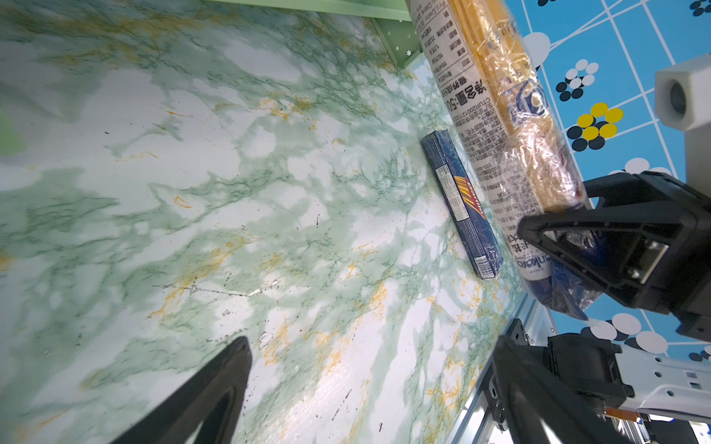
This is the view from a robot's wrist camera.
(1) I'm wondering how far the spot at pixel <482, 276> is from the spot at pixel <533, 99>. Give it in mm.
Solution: 362
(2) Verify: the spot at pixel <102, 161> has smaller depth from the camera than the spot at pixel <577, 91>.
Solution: yes
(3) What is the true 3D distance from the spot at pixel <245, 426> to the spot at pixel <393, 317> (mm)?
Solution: 173
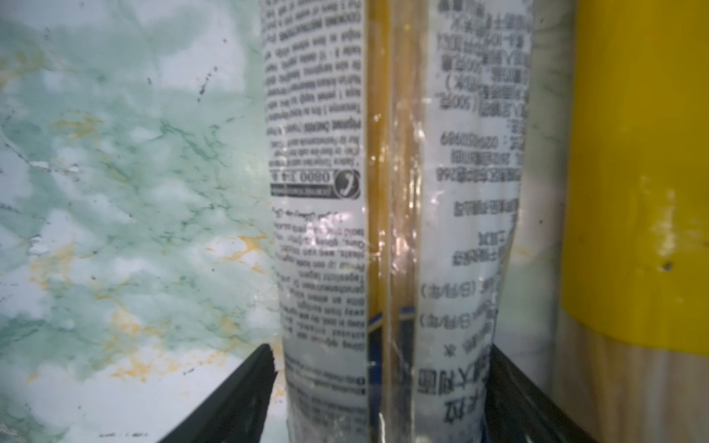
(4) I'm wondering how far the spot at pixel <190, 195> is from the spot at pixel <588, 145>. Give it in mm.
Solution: 144
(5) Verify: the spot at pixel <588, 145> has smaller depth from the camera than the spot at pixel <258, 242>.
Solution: yes
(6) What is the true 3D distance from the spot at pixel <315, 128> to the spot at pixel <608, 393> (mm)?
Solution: 109
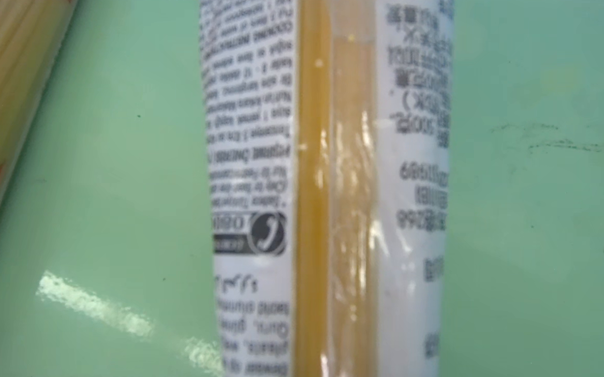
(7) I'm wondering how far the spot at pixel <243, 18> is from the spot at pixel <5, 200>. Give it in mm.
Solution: 125
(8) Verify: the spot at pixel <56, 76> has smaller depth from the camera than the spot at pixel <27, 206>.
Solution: no
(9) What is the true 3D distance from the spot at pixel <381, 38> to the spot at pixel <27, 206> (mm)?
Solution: 141
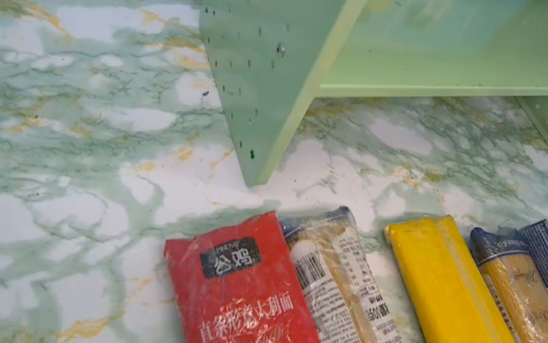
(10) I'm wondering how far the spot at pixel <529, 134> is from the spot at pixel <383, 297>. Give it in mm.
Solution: 401
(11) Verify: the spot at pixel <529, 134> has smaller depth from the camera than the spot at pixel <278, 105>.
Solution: no
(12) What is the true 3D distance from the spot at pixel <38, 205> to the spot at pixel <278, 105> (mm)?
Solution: 178
